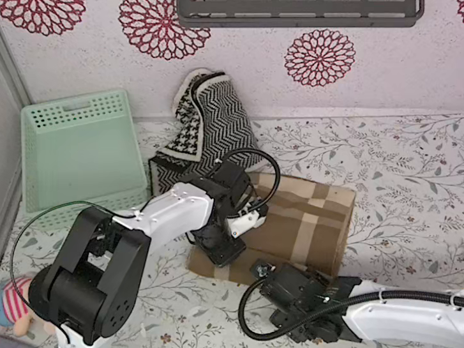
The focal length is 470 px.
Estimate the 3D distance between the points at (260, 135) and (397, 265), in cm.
45.9
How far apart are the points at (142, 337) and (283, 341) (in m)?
0.26
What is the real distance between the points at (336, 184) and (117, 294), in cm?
70.3
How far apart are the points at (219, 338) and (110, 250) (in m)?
0.39
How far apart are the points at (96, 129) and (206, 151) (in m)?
0.32
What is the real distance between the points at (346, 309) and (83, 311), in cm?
32.4
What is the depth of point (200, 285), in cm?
95.0
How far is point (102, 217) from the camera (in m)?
0.56
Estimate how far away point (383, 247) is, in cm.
100.6
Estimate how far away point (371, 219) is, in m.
1.05
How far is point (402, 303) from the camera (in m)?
0.56
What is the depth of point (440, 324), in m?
0.52
